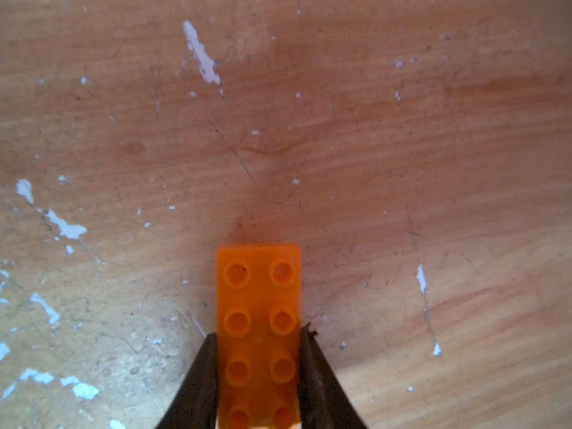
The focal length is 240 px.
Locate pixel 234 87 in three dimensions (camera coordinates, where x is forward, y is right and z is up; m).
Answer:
(0.100, -0.022, 0.051)

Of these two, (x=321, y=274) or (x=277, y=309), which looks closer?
(x=277, y=309)

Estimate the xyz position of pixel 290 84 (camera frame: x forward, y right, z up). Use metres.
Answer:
(0.105, 0.001, 0.053)

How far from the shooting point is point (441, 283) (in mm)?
123

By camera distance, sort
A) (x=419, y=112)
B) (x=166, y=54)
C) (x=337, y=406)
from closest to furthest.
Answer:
(x=337, y=406) < (x=166, y=54) < (x=419, y=112)

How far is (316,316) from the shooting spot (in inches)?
4.40

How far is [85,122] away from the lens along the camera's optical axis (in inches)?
3.52

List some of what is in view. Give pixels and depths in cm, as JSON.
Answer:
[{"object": "long orange brick", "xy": [259, 290], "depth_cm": 8.4}]

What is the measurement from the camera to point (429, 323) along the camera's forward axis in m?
0.122

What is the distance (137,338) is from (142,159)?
71 mm

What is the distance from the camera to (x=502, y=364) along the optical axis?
0.131m

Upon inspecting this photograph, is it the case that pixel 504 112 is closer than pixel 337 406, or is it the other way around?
pixel 337 406

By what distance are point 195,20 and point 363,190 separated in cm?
9.9

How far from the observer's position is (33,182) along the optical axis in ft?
0.284

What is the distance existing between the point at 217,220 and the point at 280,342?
0.051 m

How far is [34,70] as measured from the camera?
0.085m

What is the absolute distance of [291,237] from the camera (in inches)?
4.25

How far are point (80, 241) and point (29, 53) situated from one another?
0.073 meters
